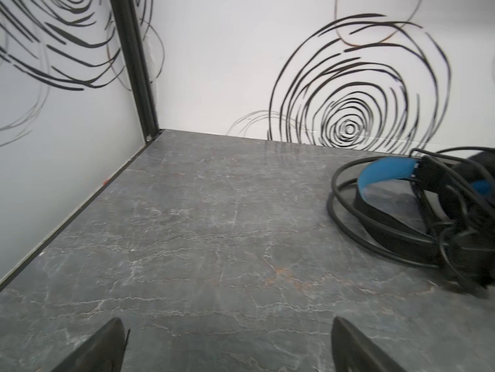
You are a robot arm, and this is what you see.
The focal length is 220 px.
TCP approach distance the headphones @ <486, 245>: 8.3 cm
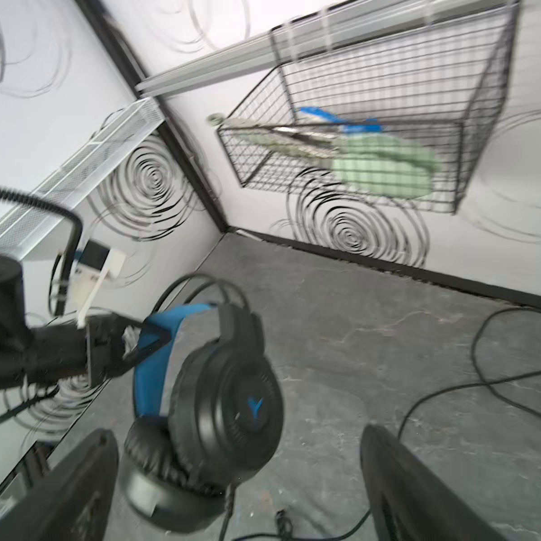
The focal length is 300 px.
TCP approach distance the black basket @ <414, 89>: 34.6 cm
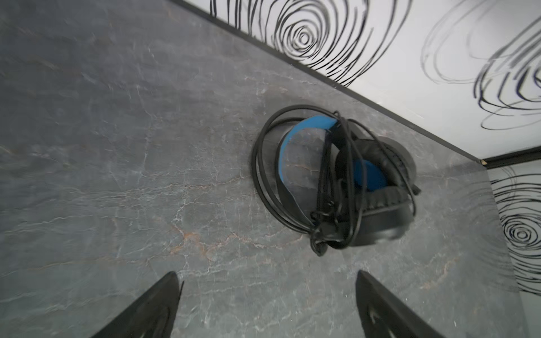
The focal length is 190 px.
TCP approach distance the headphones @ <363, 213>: 10.8 cm
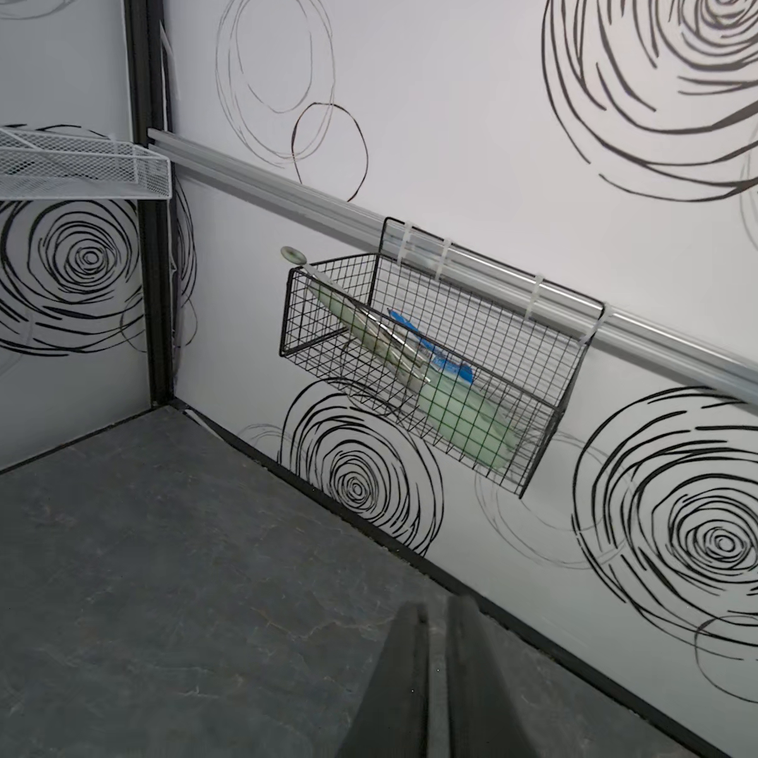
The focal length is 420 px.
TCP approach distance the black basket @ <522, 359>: 36.9 cm
